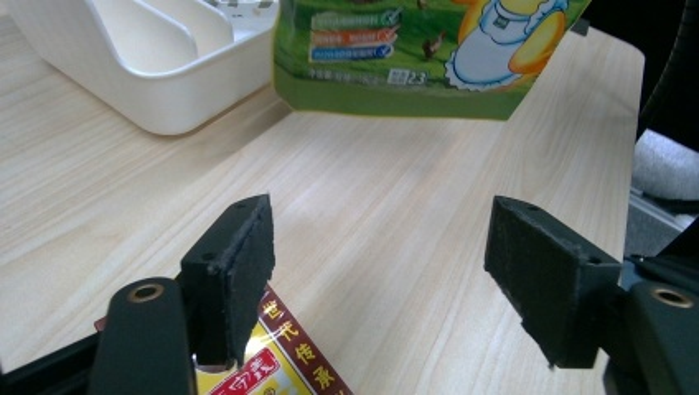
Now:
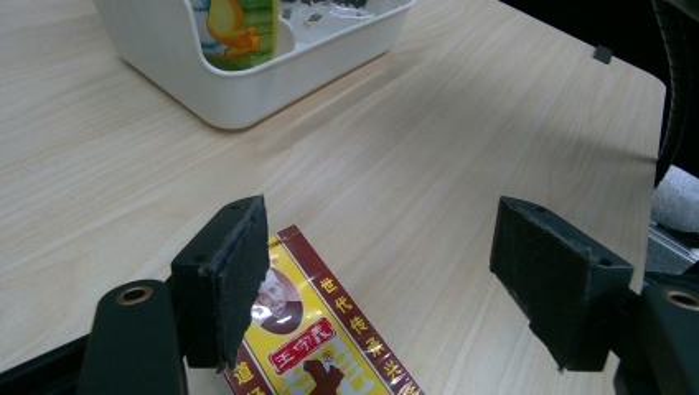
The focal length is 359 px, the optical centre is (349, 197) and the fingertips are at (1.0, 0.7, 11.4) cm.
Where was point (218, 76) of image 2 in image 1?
[141, 78]
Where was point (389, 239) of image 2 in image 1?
[349, 246]
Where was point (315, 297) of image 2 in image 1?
[257, 325]
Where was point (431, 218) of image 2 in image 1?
[395, 218]
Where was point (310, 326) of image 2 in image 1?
[250, 360]
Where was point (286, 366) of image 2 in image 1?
out of view
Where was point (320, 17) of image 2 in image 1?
[270, 3]
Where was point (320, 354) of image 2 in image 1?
[260, 392]
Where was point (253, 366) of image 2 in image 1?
out of view
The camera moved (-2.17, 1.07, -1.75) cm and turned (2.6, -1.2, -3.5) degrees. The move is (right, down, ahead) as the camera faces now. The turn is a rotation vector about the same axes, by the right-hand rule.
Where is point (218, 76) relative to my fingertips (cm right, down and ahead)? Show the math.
Match in image 1: (141, 78)
Lens distortion: small
Without the rotation = (141, 78) rotated by (-2.6, 1.2, 3.5) degrees = (161, 85)
Parallax in x = 161 - 218 = -57 px
Pixels from centre = 161 - 349 = -188 px
Depth = (focal length * move right - pixels from centre * move ahead) / parallax = (359 * (-2.17) - (-188) * (-1.75)) / (-57) = (-779.03 - 329) / (-57) = -1108.03 / (-57) = 19.4 cm
Right of the camera = (x - centre x) * depth / focal length = (218 - 349) * 19.4 / 359 = -7.1 cm
Down from the camera = (y - centre y) * depth / focal length = (76 - 197) * 19.4 / 359 = -6.5 cm
Offset = (right, down, depth) - fingertips = (-7.1, -6.5, 19.4) - (1.0, 0.7, 11.4) = (-8.1, -7.2, 8.0) cm
Would closing now pinch that exact spot? no
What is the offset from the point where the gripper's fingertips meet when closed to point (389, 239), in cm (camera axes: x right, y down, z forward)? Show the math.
Match in image 1: (349, 246)
Lens distortion: small
Without the rotation = (349, 246) rotated by (-2.6, 1.2, 3.5) degrees = (353, 263)
Parallax in x = 353 - 389 = -36 px
Pixels from centre = 353 - 349 = 4 px
Depth = (focal length * move right - pixels from centre * move ahead) / parallax = (359 * (-2.17) - 4 * (-1.75)) / (-36) = (-779.03 - (-7)) / (-36) = -772.03 / (-36) = 21.4 cm
Right of the camera = (x - centre x) * depth / focal length = (389 - 349) * 21.4 / 359 = 2.4 cm
Down from the camera = (y - centre y) * depth / focal length = (239 - 197) * 21.4 / 359 = 2.5 cm
Offset = (right, down, depth) - fingertips = (2.4, 2.5, 21.4) - (1.0, 0.7, 11.4) = (1.4, 1.8, 10.0) cm
Would closing now pinch that exact spot? no
